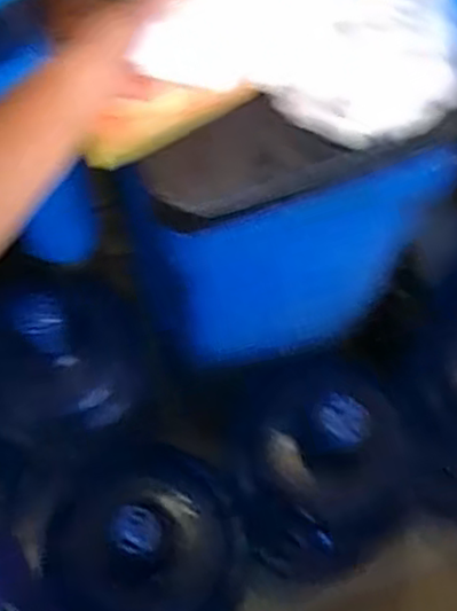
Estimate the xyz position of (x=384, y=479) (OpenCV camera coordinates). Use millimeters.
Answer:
(191, 214, 1036)

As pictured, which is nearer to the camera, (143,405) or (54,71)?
(54,71)

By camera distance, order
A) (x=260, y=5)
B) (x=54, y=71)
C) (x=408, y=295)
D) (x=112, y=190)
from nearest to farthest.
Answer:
(x=54, y=71) < (x=260, y=5) < (x=112, y=190) < (x=408, y=295)

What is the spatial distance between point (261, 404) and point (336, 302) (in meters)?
0.164

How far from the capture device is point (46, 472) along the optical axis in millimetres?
1058

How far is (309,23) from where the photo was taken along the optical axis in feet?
2.126

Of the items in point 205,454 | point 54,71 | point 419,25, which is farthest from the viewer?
point 205,454

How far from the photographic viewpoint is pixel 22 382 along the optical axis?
1.062 meters

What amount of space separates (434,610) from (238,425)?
0.492 metres

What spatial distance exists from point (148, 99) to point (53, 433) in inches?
21.94

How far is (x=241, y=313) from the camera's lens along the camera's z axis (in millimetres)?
1058

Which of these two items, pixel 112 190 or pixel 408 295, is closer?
pixel 112 190

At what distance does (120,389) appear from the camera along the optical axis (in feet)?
3.485

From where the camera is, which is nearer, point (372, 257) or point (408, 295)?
point (372, 257)

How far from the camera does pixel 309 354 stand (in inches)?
42.10

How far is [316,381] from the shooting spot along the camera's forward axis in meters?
1.059

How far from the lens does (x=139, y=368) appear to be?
1064 millimetres

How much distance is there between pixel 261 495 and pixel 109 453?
0.203 metres

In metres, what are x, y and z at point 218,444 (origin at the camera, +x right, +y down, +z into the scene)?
(-0.015, 0.179, 1.062)

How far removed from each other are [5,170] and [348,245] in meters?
0.623

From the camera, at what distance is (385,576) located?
4.309 feet

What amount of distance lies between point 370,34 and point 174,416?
576 millimetres

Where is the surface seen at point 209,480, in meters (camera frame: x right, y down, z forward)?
(-0.027, 0.224, 1.056)
